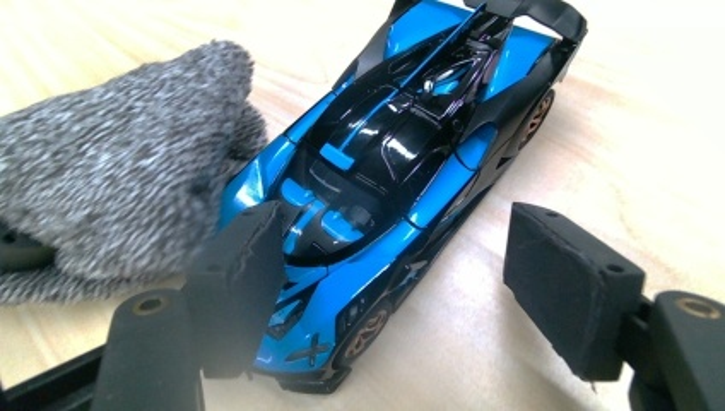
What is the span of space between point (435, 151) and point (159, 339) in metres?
0.081

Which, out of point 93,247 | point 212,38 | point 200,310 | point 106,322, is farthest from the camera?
point 212,38

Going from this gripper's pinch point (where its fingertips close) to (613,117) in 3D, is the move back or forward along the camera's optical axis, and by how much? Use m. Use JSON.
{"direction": "forward", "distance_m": 0.019}

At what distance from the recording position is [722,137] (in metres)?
0.120

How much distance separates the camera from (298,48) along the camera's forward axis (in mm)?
185

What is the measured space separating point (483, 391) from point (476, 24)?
0.112 meters

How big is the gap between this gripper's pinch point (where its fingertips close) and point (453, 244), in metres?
0.025

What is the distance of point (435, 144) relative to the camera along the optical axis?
0.107 meters

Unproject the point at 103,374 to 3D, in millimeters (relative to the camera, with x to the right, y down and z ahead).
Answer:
(-34, 22, 49)

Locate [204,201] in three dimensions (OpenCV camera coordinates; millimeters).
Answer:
(-46, -1, 109)

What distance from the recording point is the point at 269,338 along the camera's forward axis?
3.35 inches

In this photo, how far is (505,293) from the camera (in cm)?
11.2

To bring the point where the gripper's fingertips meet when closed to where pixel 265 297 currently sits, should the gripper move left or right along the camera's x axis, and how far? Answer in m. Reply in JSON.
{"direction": "left", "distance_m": 0.029}

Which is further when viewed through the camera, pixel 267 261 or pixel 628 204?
pixel 628 204

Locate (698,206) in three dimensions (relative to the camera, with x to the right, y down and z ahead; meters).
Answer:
(0.102, 0.000, 0.112)

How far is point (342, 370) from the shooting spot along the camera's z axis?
0.310 feet

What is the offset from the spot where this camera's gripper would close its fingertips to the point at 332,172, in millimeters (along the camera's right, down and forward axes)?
(-18, -17, 1)

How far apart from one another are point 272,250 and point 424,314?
0.056 m

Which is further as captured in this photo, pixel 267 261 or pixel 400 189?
pixel 400 189

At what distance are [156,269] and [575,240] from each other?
10.7 centimetres

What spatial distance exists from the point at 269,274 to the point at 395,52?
73mm

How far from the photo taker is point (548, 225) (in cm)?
7.8

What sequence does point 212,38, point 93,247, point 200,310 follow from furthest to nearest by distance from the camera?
point 212,38, point 93,247, point 200,310

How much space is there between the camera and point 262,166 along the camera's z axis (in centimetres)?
11.8

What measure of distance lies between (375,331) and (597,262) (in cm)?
6.1

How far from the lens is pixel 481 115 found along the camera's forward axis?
10.8 cm
